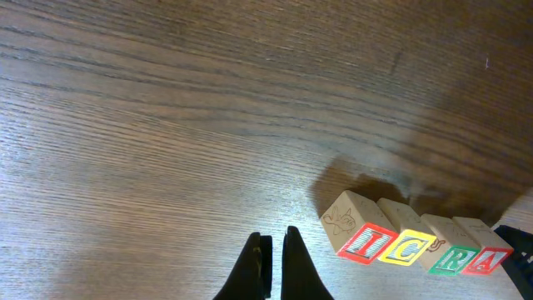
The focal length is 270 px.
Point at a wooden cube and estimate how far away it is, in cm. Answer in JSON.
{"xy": [496, 249], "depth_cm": 19.1}
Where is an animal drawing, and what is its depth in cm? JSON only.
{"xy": [343, 221], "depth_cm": 16.9}
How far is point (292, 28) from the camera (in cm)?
12.3
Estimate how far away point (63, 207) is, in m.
0.149
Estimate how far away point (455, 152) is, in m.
0.178
